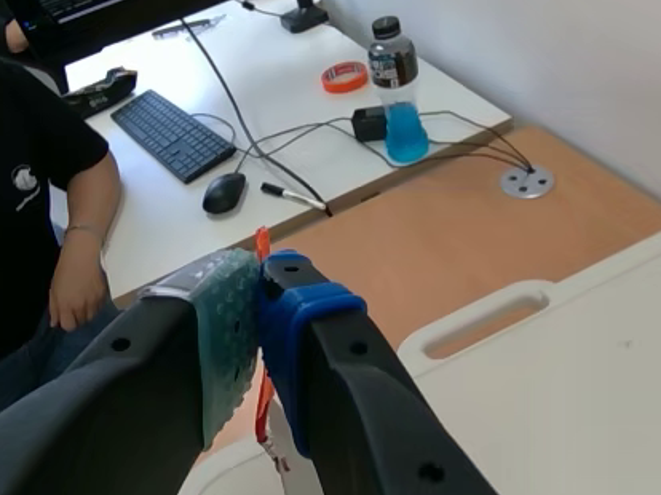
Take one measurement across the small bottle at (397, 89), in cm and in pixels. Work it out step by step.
True size ~ 22.6 cm
Edge pixels: (387, 18), (409, 162)
Size in the image = sqrt((409 - 387)**2 + (162 - 18)**2) = 146 px
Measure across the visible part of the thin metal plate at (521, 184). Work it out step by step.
True size ~ 7.4 cm
Edge pixels: (501, 187), (553, 178)
Size in the image = sqrt((553 - 501)**2 + (187 - 178)**2) = 53 px
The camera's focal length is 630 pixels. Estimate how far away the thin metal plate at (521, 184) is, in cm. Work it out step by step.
Distance from the camera = focal length * true size / size in the image = 630 * 7.4 / 53 = 88.0 cm
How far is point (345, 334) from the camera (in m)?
0.098
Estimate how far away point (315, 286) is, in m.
0.111
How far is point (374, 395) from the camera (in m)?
0.080
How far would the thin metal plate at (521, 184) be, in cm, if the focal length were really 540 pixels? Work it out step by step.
Distance from the camera = focal length * true size / size in the image = 540 * 7.4 / 53 = 75.4 cm
